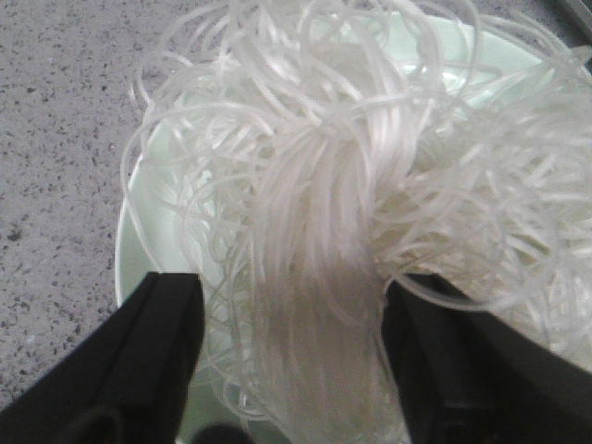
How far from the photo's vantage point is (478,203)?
123mm

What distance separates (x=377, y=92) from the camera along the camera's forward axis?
123 mm

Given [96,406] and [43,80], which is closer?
[96,406]

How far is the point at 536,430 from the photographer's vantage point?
66mm

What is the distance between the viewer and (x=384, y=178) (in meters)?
0.117

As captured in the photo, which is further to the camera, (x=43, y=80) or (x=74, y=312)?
(x=43, y=80)

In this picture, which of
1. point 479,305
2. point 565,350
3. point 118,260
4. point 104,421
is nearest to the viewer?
point 104,421

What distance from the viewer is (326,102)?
0.410ft

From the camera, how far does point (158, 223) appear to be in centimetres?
15.9

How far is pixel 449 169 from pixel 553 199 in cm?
3.3

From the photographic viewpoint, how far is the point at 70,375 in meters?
0.073

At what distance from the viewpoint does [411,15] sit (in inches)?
6.52

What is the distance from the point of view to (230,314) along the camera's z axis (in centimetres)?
12.8

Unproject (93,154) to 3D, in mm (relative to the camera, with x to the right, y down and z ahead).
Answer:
(-82, -19, 185)

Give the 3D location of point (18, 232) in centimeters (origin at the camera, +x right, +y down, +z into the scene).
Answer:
(-10.5, 1.2, 17.3)

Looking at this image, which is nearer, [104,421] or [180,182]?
[104,421]

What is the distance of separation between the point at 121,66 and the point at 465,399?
0.616ft

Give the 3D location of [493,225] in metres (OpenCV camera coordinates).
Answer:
(0.053, 0.006, 0.123)

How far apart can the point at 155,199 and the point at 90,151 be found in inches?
1.86

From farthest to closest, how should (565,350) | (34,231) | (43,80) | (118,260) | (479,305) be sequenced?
(43,80), (34,231), (118,260), (565,350), (479,305)

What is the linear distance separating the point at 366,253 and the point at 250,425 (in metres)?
0.073

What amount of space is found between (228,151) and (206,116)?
0.050 feet

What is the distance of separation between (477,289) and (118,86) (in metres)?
0.163
